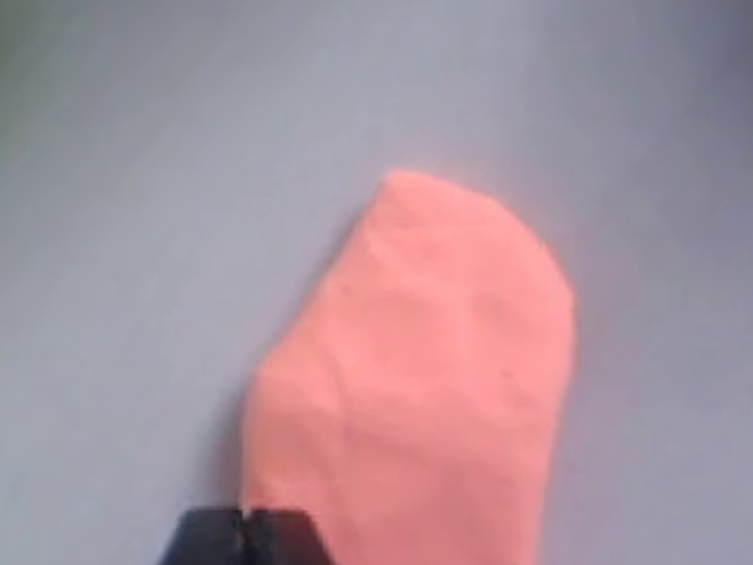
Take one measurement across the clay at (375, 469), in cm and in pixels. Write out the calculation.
Real size ≈ 3.6 cm
Edge pixels: (243, 463), (545, 478)
Apparent size = √((545 - 243)² + (478 - 463)²) = 302 px
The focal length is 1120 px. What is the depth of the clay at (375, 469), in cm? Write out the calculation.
Depth = focal length × real size / apparent size = 1120 × 3.6 / 302 = 13.4 cm
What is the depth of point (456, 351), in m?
0.129
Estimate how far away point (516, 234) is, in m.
0.131
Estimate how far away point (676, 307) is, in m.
0.135
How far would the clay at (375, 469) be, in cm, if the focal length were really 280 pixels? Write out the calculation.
Depth = focal length × real size / apparent size = 280 × 3.6 / 302 = 3.3 cm
